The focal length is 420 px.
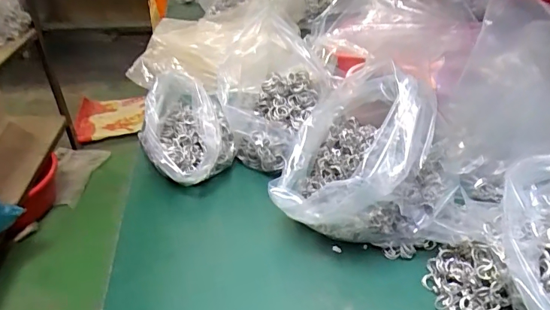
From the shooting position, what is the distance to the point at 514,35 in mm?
592

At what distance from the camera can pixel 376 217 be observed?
47.6 cm

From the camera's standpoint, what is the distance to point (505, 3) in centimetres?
54.9

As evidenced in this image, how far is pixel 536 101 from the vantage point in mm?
537

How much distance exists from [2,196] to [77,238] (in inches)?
12.21

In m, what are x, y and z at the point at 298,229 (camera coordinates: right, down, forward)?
(0.030, 0.094, 0.531)

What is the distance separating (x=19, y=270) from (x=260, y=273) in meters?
1.280

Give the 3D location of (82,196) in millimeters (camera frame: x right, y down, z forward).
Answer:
(-734, 159, 1610)

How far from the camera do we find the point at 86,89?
2129 millimetres

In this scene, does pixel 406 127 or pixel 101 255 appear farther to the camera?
pixel 101 255

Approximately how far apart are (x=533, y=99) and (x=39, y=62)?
2.159 metres

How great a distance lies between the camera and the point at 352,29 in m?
0.757

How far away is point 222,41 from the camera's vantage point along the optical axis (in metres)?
0.990

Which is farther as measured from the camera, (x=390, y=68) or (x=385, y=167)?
(x=390, y=68)

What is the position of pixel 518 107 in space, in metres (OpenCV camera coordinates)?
(0.320, -0.062, 0.554)

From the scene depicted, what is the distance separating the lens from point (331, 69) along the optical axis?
820 millimetres

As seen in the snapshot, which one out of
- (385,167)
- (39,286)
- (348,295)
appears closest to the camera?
(385,167)

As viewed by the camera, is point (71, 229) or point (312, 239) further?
point (71, 229)

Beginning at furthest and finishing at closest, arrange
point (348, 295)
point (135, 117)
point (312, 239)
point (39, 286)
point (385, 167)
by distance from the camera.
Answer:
point (135, 117)
point (39, 286)
point (312, 239)
point (348, 295)
point (385, 167)

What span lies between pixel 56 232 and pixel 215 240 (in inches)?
48.01

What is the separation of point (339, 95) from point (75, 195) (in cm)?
142.5

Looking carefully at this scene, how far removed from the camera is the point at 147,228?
53.3 centimetres

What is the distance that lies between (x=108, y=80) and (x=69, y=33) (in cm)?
38.9
